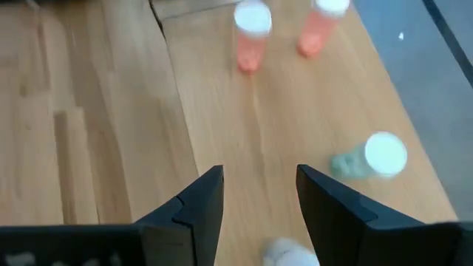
**Which piece, right or left, would the white cap @ (385,148) land in if the picture were sliced top to bottom at a point between the white cap @ (385,148) and the pink-red medicine bottle @ (252,15)?**
right

**In the camera's view, which way would the small pink-red bottle @ (327,11) need to slide to line up with the pink-red medicine bottle @ (252,15): left or right?**
left

